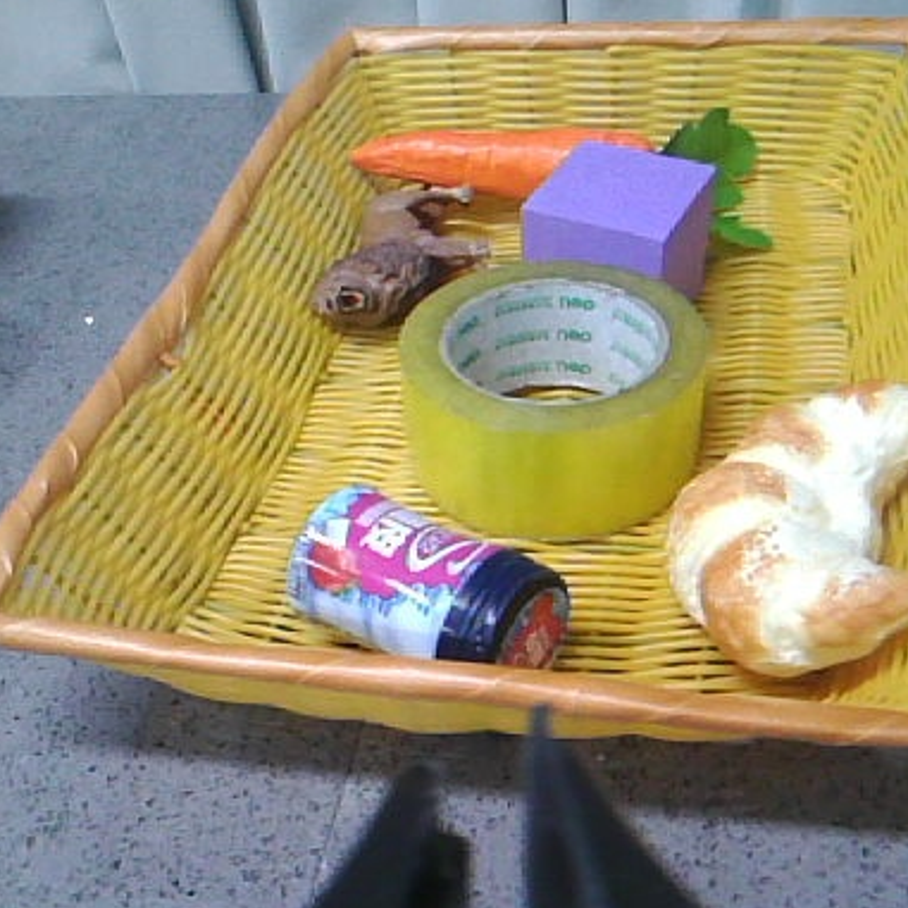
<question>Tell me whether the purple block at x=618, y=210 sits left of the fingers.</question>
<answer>No</answer>
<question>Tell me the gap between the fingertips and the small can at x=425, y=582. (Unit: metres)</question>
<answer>The small can at x=425, y=582 is 0.227 metres away.</answer>
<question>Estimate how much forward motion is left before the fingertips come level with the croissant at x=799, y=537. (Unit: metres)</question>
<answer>0.212 metres from the fingertips.</answer>
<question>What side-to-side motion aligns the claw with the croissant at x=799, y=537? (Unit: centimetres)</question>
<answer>Best guess: 8.8 centimetres to the right.</answer>
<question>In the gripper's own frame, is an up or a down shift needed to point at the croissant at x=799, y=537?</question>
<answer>Move down.</answer>
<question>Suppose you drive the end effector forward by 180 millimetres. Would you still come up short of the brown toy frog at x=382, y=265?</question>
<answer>Yes</answer>
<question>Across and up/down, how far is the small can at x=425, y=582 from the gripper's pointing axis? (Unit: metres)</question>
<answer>Go 0.017 metres to the left and 0.066 metres down.</answer>
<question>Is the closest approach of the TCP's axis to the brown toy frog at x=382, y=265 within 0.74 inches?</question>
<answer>No</answer>
